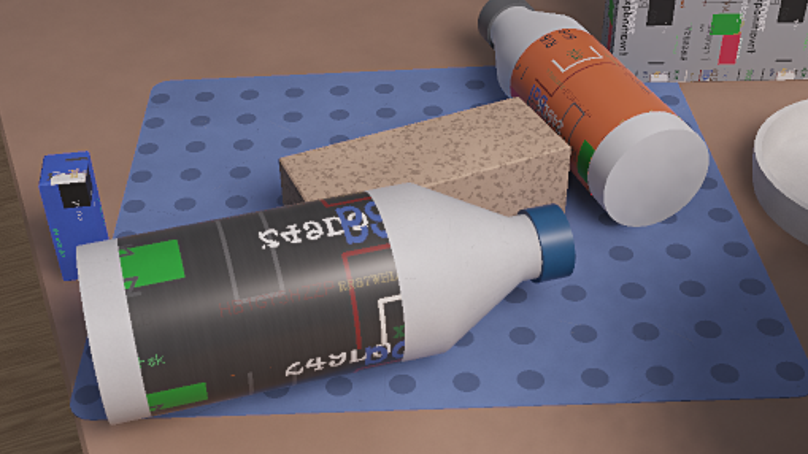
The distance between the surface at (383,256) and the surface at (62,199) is 6 inches.
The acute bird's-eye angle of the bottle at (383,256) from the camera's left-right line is 17°.
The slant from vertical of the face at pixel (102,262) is 89°.
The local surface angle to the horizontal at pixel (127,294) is 29°.
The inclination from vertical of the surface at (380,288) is 34°.
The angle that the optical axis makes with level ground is 38°.
